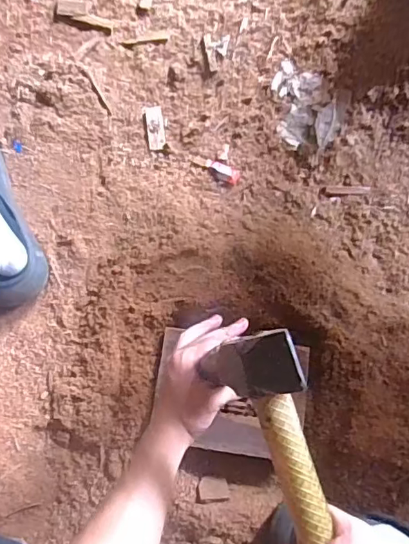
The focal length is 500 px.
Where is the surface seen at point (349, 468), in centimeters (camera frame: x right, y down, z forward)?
(18.0, 24.5, 61.8)

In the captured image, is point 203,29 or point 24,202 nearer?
point 24,202

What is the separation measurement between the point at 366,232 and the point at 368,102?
181mm

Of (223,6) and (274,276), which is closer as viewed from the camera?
(274,276)

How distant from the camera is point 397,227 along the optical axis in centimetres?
71.0

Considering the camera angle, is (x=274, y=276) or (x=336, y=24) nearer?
(x=274, y=276)

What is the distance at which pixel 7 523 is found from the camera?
58.1cm

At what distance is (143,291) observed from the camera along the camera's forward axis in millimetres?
642

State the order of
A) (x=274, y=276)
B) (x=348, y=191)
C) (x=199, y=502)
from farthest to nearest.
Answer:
1. (x=348, y=191)
2. (x=274, y=276)
3. (x=199, y=502)

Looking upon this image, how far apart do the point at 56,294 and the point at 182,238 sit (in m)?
0.181

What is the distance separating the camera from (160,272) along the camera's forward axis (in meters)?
0.647

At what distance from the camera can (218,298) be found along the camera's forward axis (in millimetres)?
632

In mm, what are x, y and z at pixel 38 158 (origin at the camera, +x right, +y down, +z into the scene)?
(-230, -156, 698)

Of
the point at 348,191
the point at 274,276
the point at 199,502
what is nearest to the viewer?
the point at 199,502

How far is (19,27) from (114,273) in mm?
400

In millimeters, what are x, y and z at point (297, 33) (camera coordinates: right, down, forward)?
(128, -332, 750)

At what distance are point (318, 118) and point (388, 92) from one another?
99 millimetres

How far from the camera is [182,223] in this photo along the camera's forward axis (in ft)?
2.172

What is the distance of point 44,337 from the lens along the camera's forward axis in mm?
638

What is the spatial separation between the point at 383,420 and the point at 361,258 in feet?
0.701

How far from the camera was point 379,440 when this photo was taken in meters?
0.622

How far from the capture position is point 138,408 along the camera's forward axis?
23.43 inches

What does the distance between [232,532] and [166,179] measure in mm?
457
